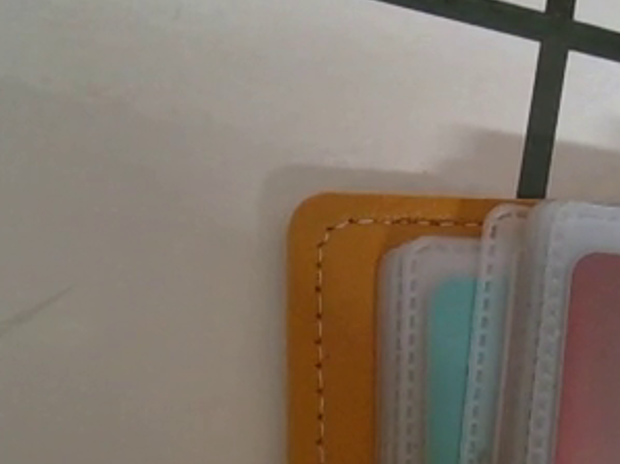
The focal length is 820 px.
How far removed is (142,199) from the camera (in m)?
0.100

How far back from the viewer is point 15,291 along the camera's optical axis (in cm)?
9.7

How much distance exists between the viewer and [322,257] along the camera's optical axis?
0.097 m

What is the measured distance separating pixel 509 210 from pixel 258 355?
3.4 cm

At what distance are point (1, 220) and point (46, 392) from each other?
2.0 cm

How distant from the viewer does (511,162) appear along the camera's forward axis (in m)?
0.104

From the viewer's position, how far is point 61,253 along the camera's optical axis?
0.322 feet

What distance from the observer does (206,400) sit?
0.098m

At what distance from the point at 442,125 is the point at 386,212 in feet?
0.047

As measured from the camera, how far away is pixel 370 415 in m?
0.094

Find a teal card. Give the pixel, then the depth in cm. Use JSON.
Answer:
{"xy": [448, 436], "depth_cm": 9.1}

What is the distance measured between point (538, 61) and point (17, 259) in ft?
0.221

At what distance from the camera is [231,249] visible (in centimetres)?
10.0

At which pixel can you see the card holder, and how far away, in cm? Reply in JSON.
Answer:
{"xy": [328, 417], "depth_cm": 9.4}

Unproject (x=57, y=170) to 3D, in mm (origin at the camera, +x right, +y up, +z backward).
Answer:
(-28, 7, -99)

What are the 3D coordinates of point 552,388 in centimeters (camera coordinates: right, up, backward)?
(2.7, -1.7, -8.6)
